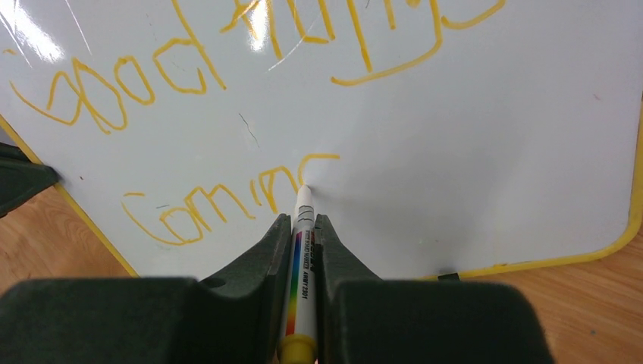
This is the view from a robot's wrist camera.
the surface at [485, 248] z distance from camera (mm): 202
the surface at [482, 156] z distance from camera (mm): 171
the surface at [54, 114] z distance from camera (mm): 198
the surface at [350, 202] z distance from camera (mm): 199
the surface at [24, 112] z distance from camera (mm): 200
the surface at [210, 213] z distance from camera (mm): 222
